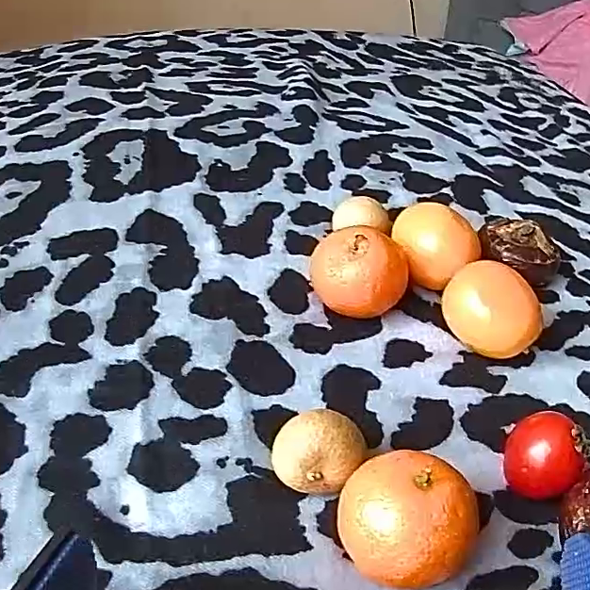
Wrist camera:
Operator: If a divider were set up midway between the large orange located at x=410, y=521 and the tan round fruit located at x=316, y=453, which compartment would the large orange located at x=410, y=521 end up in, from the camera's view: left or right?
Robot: Right
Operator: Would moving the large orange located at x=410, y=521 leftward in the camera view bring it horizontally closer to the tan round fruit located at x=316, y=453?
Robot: Yes
